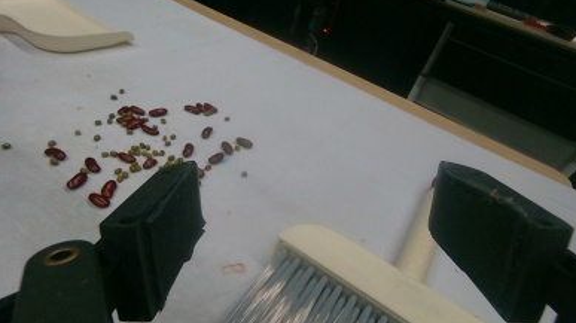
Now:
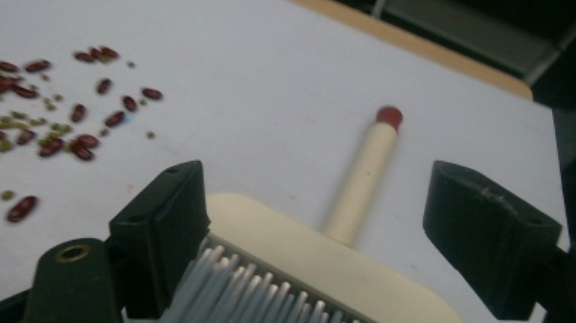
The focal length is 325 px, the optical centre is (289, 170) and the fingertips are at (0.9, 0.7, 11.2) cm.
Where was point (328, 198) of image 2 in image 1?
[395, 245]
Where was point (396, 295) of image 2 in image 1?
out of view
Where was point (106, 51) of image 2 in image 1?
[209, 107]
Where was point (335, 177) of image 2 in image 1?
[399, 229]
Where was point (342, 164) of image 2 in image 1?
[404, 220]
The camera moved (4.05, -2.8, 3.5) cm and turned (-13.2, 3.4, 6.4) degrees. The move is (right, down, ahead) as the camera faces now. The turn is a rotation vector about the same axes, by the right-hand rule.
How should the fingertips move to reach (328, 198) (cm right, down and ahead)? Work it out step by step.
In image 1: (395, 245)
Lens distortion: small
Corrected for the turn = (395, 245) rotated by (13.2, -3.4, -6.4) degrees = (375, 158)
Shift in x = 375 - 328 = 47 px
Pixels from centre = 375 - 289 = 86 px
Depth = (focal length * move right - pixels from centre * move ahead) / shift = (325 * 4.05 - 86 * 3.5) / 47 = (1316.25 - 301) / 47 = 1015.25 / 47 = 21.6 cm
Right of the camera = (x - centre x) * depth / focal length = (328 - 289) * 21.6 / 325 = 2.6 cm
Down from the camera = (y - centre y) * depth / focal length = (198 - 170) * 21.6 / 325 = 1.9 cm
From the fingertips = (right, down, depth) - fingertips = (2.6, 1.9, 21.6) - (0.9, 0.7, 11.2) = (1.7, 1.2, 10.4) cm
Between the fingers? no
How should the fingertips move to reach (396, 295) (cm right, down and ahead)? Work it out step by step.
In image 1: out of view, so can't triangulate
Depth by eye ≈ 16.1 cm
Right of the camera = (x - centre x) * depth / focal length = (396 - 289) * 16.1 / 325 = 5.3 cm
Down from the camera = (y - centre y) * depth / focal length = (295 - 170) * 16.1 / 325 = 6.2 cm
From the fingertips = (right, down, depth) - fingertips = (5.3, 6.2, 16.1) - (0.9, 0.7, 11.2) = (4.4, 5.5, 4.9) cm
Between the fingers? no
